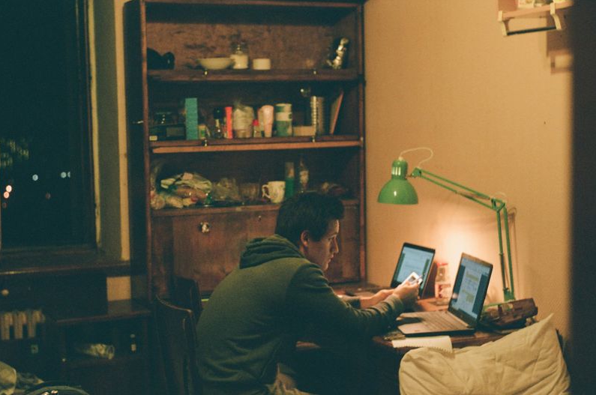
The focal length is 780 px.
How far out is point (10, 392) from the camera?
3647mm

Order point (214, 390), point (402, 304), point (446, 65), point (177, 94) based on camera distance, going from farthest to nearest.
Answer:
point (177, 94) > point (446, 65) > point (402, 304) > point (214, 390)

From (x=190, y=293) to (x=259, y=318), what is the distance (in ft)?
3.61

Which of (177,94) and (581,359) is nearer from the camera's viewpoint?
(581,359)

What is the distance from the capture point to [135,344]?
4175 mm

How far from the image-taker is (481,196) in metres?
3.35

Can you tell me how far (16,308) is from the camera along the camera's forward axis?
4179 mm

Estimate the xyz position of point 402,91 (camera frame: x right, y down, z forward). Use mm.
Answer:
(552, -564, 4133)

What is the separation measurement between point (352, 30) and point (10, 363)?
8.54 ft

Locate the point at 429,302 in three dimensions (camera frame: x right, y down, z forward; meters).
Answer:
(0.62, 0.50, 3.69)

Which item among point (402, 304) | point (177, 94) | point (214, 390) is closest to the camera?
point (214, 390)

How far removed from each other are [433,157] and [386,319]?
3.89 feet

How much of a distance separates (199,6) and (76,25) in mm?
817

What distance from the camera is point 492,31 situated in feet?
11.1

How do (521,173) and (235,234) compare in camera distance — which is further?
(235,234)

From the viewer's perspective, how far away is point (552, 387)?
2850mm

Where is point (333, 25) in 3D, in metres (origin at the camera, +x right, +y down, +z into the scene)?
(0.22, -1.05, 4.75)

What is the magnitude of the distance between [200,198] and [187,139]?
0.34 metres

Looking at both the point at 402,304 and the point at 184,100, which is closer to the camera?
the point at 402,304

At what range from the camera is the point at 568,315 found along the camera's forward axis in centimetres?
300

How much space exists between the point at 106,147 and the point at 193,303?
1.33 meters

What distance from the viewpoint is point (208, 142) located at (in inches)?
165

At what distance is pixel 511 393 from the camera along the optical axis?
283 cm
